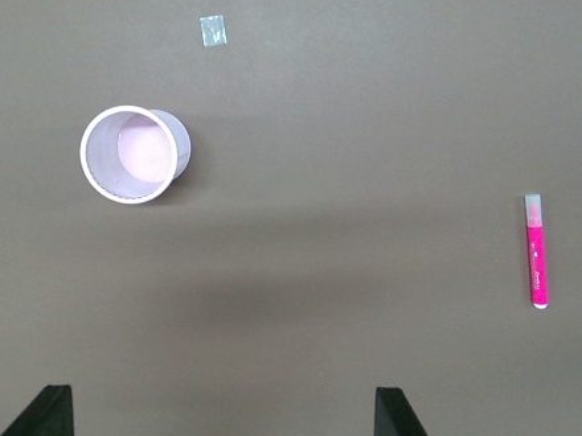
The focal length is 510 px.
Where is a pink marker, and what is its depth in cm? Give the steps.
Pixel: (537, 258)
Opposite edges: (532, 194), (541, 309)
Span in pixels = √((541 − 532)² + (309 − 194)²) = 115 px
True span ≈ 13.5 cm
Distance = focal length × true span / span in pixels = 510 × 13.5 / 115 = 59.9 cm
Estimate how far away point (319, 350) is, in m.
0.614
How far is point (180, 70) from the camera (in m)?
0.550
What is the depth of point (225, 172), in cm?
57.1
